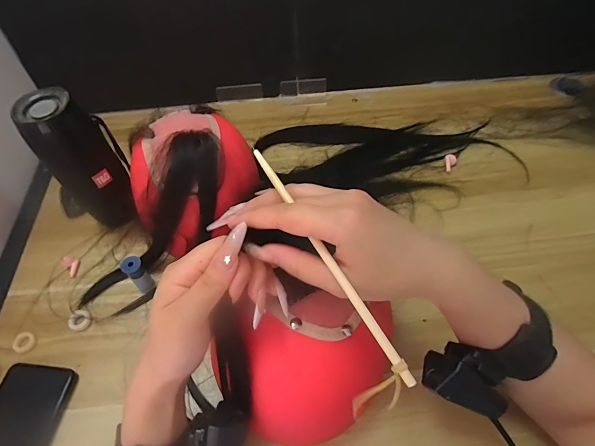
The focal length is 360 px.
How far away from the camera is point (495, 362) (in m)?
0.279

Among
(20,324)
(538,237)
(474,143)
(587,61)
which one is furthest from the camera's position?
(587,61)

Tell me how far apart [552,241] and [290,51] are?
480 mm

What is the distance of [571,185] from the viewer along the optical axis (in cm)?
52.6

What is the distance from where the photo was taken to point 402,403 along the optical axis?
0.342 meters

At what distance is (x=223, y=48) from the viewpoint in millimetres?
620

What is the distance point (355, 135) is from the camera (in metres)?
0.594

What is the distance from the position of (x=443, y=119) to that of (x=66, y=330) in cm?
60.4

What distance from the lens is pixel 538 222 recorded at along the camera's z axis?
482mm

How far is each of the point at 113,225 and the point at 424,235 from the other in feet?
1.334

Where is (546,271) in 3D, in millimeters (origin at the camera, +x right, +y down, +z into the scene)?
(299, 59, 444)

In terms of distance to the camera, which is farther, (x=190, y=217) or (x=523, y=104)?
(x=523, y=104)

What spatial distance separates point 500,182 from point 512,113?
16.6 centimetres

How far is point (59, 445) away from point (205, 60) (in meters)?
0.575

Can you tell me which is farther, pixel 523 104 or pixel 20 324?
pixel 523 104

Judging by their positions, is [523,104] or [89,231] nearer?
[89,231]

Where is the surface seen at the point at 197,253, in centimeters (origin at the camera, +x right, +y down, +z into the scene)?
(-6.8, 2.1, 24.2)

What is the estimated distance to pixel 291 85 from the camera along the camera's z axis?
25.81 inches

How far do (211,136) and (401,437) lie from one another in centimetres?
36.3

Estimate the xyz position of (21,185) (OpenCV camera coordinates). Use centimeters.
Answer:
(-39.9, -5.3, 51.3)

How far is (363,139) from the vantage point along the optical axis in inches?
23.29

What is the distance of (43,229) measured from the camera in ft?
1.627

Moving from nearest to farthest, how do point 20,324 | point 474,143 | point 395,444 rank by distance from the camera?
1. point 395,444
2. point 20,324
3. point 474,143
